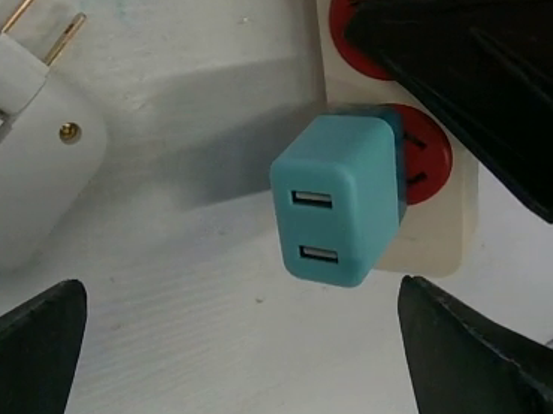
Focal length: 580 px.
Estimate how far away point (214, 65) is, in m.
0.187
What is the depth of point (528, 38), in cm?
14.9
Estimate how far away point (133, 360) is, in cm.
20.7
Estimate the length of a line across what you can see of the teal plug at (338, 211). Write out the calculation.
Physical span ≈ 5.3 cm
Endpoints: (336, 110), (341, 285)
Span in the image = sqrt((341 - 336)^2 + (285 - 110)^2) = 175 px
